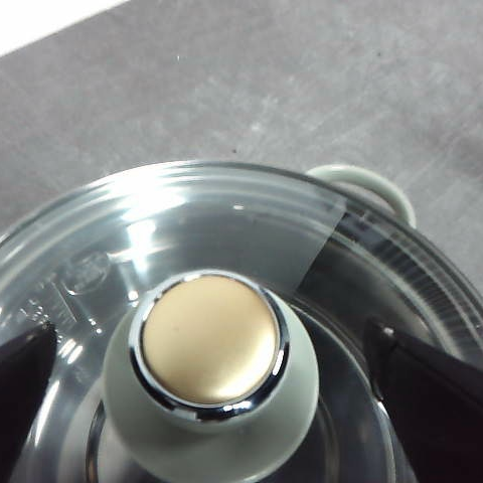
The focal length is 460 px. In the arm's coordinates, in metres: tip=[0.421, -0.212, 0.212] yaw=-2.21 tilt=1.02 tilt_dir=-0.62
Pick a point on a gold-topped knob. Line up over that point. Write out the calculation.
Gold-topped knob: pixel (208, 347)
Going straight down, the gripper lands at: (210, 334)
Gap right in the image ≈ -0.001 m
Gap up in the image ≈ -0.004 m
Image right, in the arm's axes = (cos(yaw), sin(yaw)) = (cos(-2.21), sin(-2.21)) = (-0.597, -0.803)
Image up, in the arm's axes = (-sin(yaw), cos(yaw)) = (0.803, -0.597)
Move = gap right * image right + gap up * image up = -0.001 * (-0.597, -0.803) + (-0.004) * (0.803, -0.597) = (-0.003, 0.003) m
New position = tip + move = (0.421, -0.212) + (-0.003, 0.003) = (0.418, -0.209) m
Distance to move = sqrt((-0.003)^2 + 0.003^2) = 0.004 m
Already lined up (within 0.02 m)? 0.004 < 0.02, so yes
